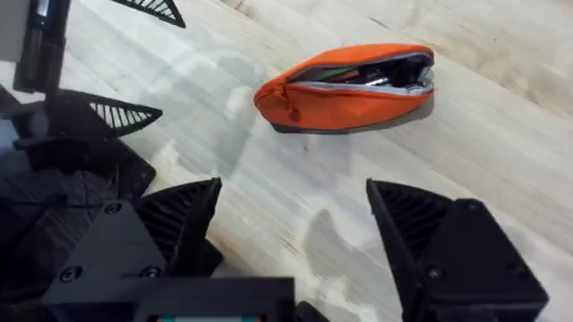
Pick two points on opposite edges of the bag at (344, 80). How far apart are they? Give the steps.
Physical span ~ 10.4 cm
Opposite edges: (340, 48), (350, 129)
Span in pixels = sqrt((350 - 340)**2 + (129 - 48)**2) = 82 px
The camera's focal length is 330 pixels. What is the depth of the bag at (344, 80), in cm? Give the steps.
Depth = focal length * physical span / span in pixels = 330 * 10.4 / 82 = 41.9 cm
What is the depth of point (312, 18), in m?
0.50
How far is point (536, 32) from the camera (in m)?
0.42
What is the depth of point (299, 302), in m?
0.45
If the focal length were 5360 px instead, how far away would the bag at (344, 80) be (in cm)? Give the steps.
Depth = focal length * physical span / span in pixels = 5360 * 10.4 / 82 = 679.8 cm
